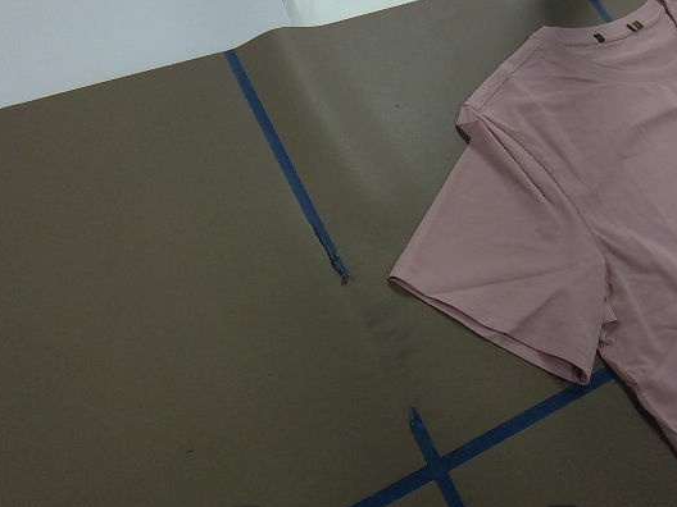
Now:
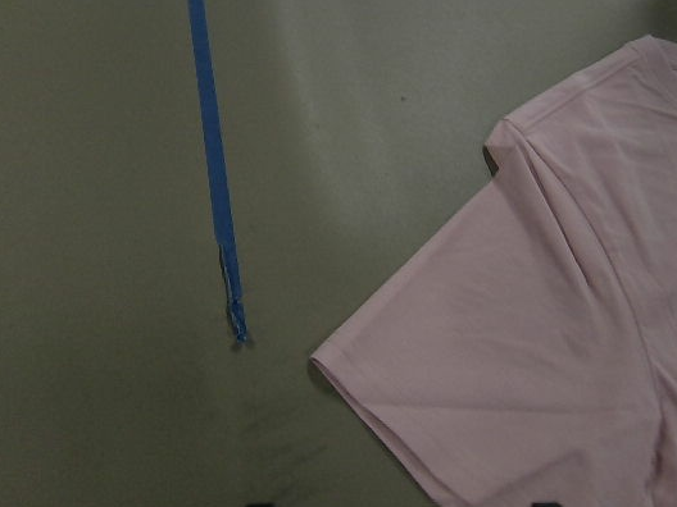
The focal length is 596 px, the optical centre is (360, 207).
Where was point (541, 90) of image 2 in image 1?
[483, 79]
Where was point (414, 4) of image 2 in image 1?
[384, 40]
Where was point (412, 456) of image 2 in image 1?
[466, 318]
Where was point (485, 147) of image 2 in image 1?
[457, 126]
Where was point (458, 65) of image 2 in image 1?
[425, 75]
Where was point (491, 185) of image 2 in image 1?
[468, 148]
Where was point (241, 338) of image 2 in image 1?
[346, 276]
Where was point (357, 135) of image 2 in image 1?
[374, 136]
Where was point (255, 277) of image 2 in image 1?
[341, 238]
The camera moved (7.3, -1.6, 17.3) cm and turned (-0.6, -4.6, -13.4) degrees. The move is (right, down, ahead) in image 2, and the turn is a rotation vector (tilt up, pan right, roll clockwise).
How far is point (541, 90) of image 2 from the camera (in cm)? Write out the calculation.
In image 1: (483, 79)
Lens distortion: small
With the camera's turn undone = (483, 79) rotated by (0.6, 4.6, 13.4) degrees = (562, 108)
Disparity in x = 562 - 541 = 21 px
Pixels from centre = 562 - 360 = 202 px
Depth = (focal length × move right - pixels from centre × move ahead) / disparity = (596 × 7.3 - 202 × 17.3) / 21 = (4350.8 - 3494.6) / 21 = 856.2 / 21 = 40.8 cm
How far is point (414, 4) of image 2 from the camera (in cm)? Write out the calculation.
In image 1: (384, 40)
Lens distortion: small
With the camera's turn undone = (384, 40) rotated by (0.6, 4.6, 13.4) degrees = (471, 48)
Disparity in x = 471 - 414 = 57 px
Pixels from centre = 471 - 360 = 111 px
Depth = (focal length × move right - pixels from centre × move ahead) / disparity = (596 × 7.3 - 111 × 17.3) / 57 = (4350.8 - 1920.3) / 57 = 2430.5 / 57 = 42.6 cm
